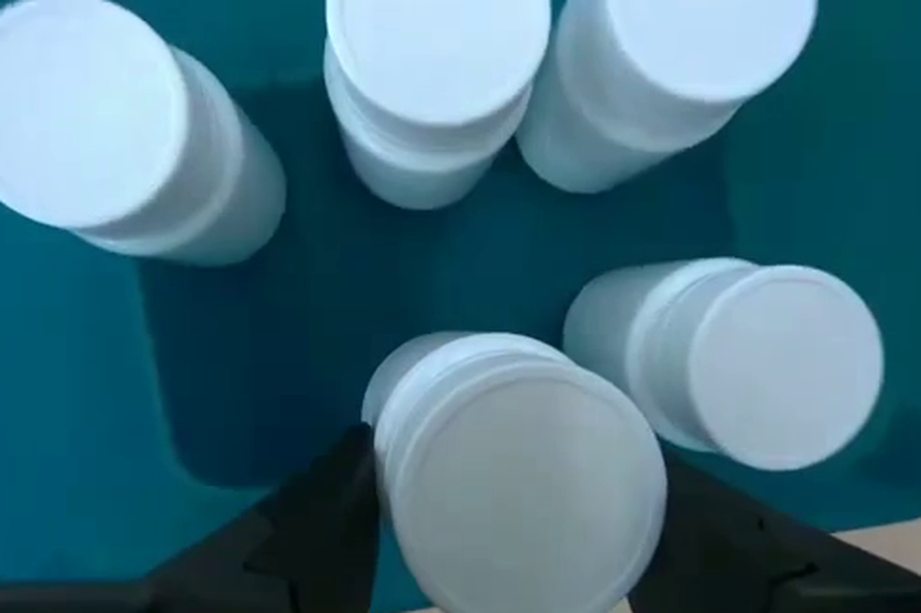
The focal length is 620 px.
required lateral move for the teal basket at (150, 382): left
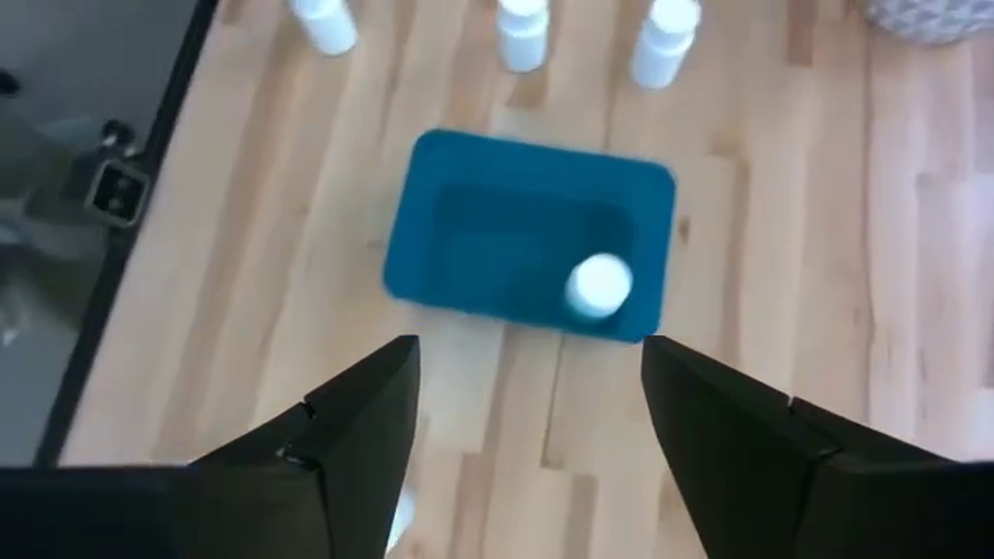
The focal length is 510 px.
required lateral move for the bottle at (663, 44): right
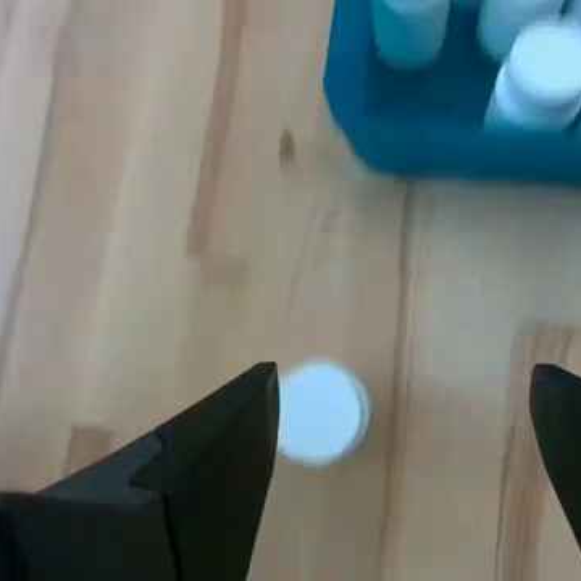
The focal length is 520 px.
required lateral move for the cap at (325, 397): left
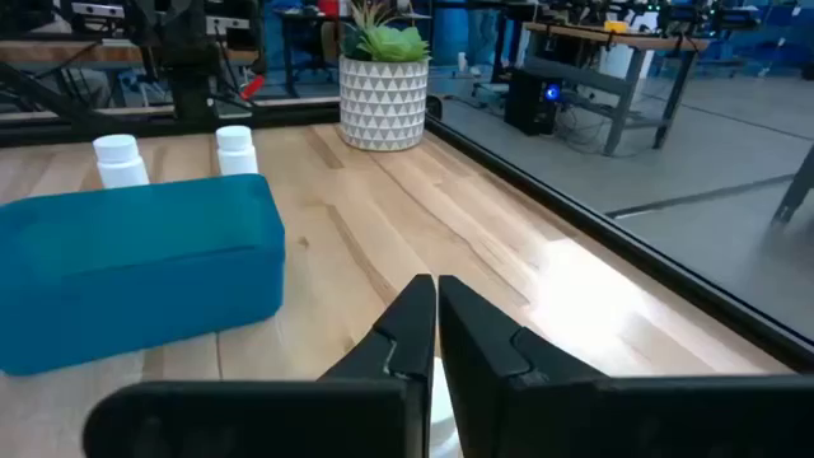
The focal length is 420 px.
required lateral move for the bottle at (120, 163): left
